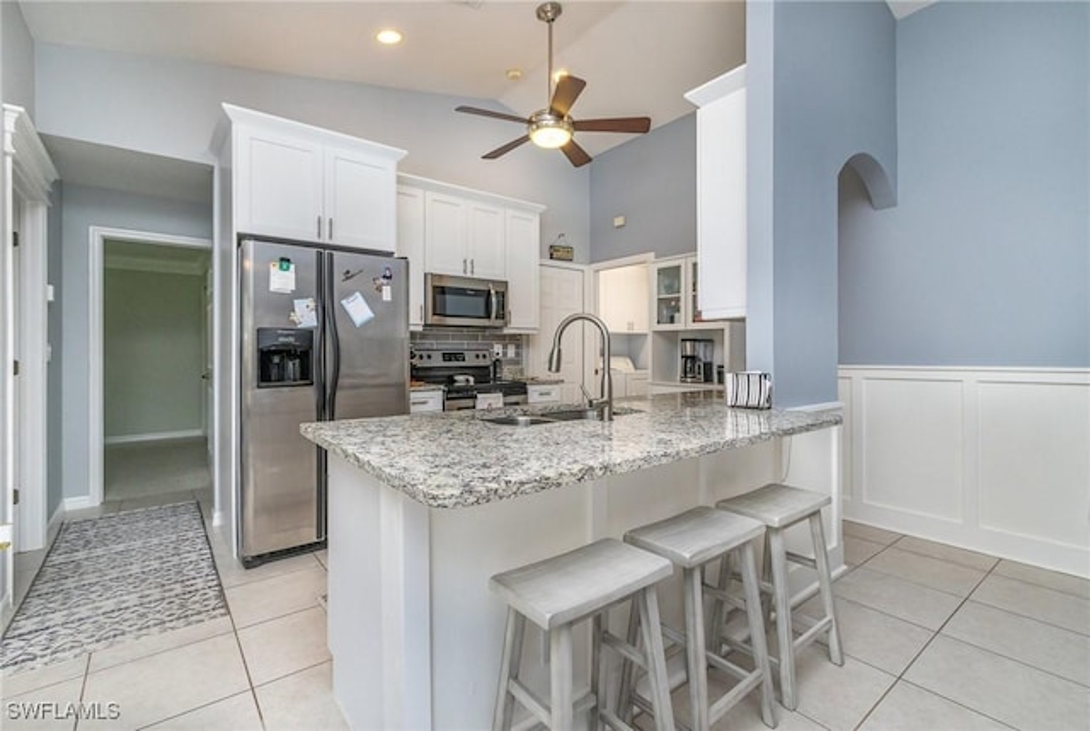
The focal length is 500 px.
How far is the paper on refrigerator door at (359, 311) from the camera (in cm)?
293.9
